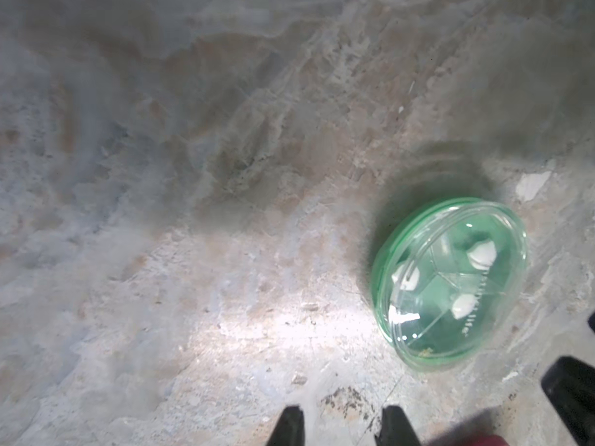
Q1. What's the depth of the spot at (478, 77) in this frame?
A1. The spot at (478, 77) is at a depth of 13.3 cm.

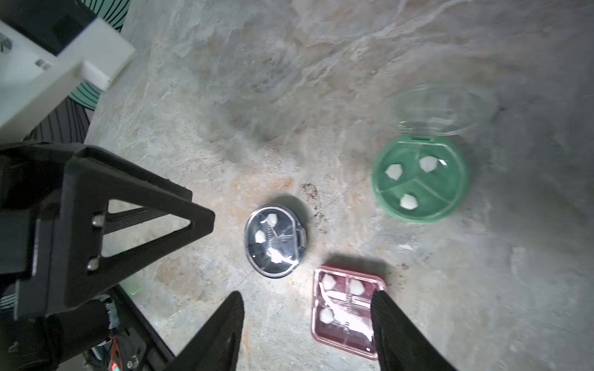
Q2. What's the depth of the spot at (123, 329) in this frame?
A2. The spot at (123, 329) is at a depth of 32.3 cm.

